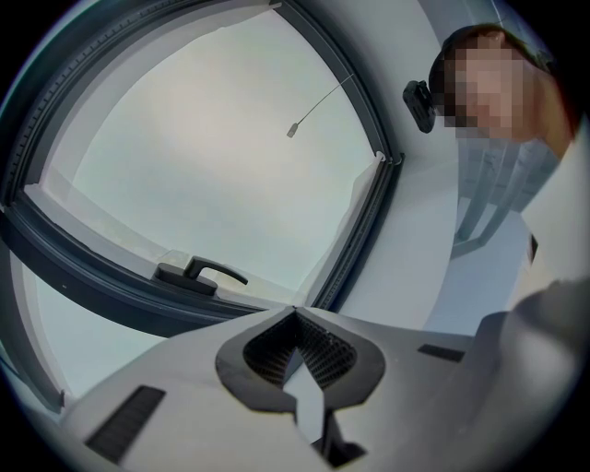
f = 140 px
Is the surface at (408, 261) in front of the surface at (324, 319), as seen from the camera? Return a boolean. False
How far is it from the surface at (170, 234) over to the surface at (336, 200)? Approximately 44.4 centimetres
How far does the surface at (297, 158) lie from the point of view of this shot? Approximately 31.2 centimetres
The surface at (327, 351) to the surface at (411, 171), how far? Approximately 72.7 centimetres
